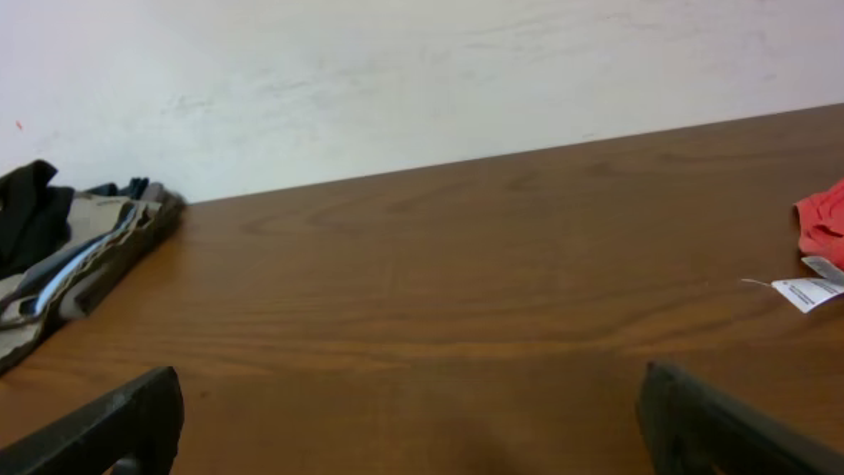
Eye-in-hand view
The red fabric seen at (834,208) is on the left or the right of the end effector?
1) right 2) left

1

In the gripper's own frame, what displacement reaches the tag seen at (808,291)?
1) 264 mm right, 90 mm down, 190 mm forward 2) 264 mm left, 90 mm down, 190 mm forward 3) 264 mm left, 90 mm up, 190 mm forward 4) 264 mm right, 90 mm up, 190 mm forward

1

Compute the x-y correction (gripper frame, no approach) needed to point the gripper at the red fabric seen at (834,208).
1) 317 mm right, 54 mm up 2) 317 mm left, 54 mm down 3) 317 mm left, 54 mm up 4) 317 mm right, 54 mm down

4

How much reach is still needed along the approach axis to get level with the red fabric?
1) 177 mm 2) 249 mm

2

